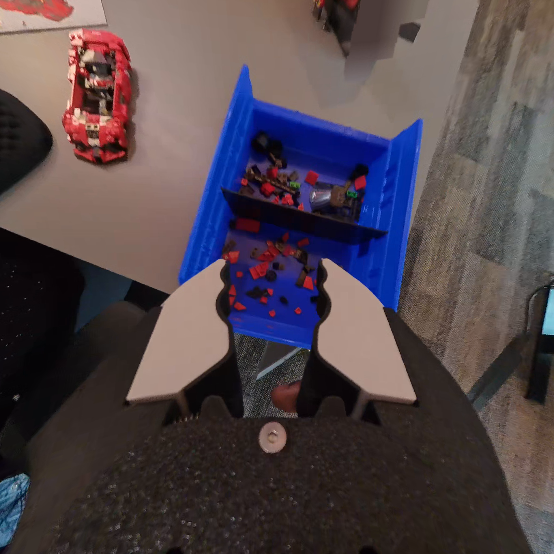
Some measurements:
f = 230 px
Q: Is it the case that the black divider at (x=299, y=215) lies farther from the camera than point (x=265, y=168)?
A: no
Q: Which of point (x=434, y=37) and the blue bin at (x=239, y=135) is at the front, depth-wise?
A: the blue bin at (x=239, y=135)
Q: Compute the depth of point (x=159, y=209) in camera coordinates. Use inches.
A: ~12.6 inches
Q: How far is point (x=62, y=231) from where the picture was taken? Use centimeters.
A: ~30.0 centimeters
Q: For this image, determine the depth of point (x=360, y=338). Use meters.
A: ~0.079 meters
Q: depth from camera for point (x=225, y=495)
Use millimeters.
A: ~42 millimeters
